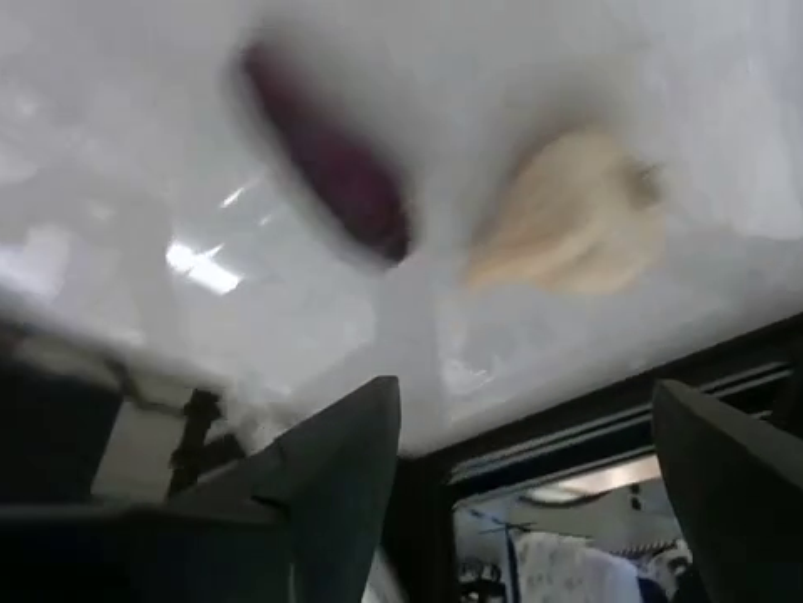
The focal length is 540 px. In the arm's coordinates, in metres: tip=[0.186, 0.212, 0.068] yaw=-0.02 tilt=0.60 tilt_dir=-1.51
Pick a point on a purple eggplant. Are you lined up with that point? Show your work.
Purple eggplant: at (332, 159)
Going straight down, the gripper lands at: (510, 214)
Error right in the picture ≈ -0.042 m
Error up in the picture ≈ 0.014 m
Picture right, in the arm's axes = (cos(yaw), sin(yaw)) = (cos(-0.02), sin(-0.02)) = (1.000, -0.020)
Picture up, in the arm's axes = (-sin(yaw), cos(yaw)) = (0.020, 1.000)
Move = error right · picture right + error up · picture up = -0.042 · (1.000, -0.020) + 0.014 · (0.020, 1.000) = (-0.042, 0.015) m
New position = tip + move = (0.186, 0.212) + (-0.042, 0.015) = (0.144, 0.227) m
Distance to move = √((-0.042)² + 0.015²) = 0.045 m
Lined up (within 0.02 m)? 0.045 ≥ 0.02, so no
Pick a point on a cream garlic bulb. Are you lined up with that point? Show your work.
Cream garlic bulb: at (571, 215)
Going straight down, the gripper lands at: (510, 214)
Error right in the picture ≈ 0.013 m
Error up in the picture ≈ 0.009 m
Picture right, in the arm's axes = (cos(yaw), sin(yaw)) = (cos(-0.02), sin(-0.02)) = (1.000, -0.020)
Picture up, in the arm's axes = (-sin(yaw), cos(yaw)) = (0.020, 1.000)
Move = error right · picture right + error up · picture up = 0.013 · (1.000, -0.020) + 0.009 · (0.020, 1.000) = (0.013, 0.009) m
New position = tip + move = (0.186, 0.212) + (0.013, 0.009) = (0.199, 0.221) m
Distance to move = √(0.013² + 0.009²) = 0.016 m
Lined up (within 0.02 m)? 0.016 < 0.02, so yes
